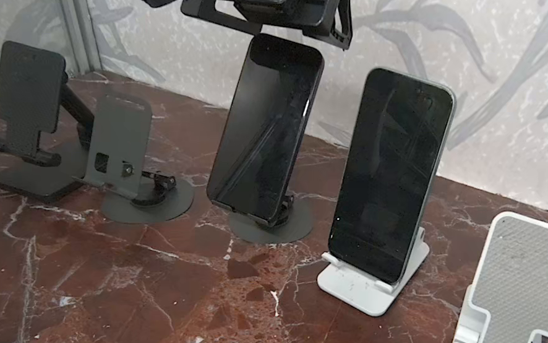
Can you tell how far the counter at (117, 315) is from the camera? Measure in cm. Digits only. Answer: 33.8
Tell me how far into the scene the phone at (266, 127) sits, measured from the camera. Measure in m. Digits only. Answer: 0.388
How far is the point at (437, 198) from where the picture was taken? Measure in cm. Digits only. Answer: 47.3
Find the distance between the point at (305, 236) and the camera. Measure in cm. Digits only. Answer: 41.4
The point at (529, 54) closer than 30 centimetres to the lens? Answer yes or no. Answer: no
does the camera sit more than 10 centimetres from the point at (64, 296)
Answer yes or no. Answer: yes
